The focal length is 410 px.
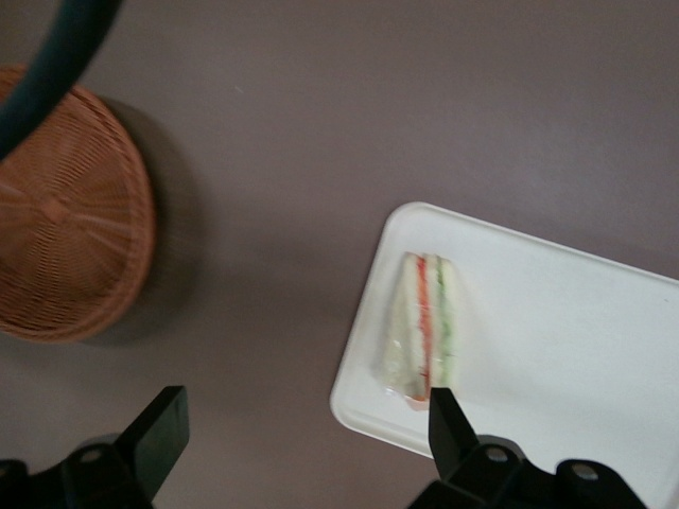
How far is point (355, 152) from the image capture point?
424 millimetres

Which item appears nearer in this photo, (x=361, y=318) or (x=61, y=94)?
(x=61, y=94)

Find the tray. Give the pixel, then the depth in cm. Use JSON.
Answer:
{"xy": [552, 350], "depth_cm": 42.1}

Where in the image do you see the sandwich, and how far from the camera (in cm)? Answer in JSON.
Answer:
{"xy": [421, 343], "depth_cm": 43.8}

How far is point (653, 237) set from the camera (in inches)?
15.39

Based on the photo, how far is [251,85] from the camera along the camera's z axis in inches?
16.93

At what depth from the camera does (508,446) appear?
0.106m

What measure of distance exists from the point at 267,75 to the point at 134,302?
30.6 cm

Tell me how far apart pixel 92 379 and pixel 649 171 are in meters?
0.665

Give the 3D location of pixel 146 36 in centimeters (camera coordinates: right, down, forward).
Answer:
(-21.0, -24.1, 43.9)

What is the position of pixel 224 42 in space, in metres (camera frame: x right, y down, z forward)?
(-0.123, -0.227, 0.428)

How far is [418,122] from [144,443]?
0.374 metres

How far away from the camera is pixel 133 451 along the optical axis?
0.367 ft

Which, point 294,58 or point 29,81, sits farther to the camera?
point 294,58

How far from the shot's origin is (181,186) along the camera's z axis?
0.460m

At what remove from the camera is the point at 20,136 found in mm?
108

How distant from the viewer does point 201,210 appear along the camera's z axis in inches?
18.14

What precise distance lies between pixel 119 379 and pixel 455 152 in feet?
1.581

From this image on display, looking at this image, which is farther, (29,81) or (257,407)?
(257,407)
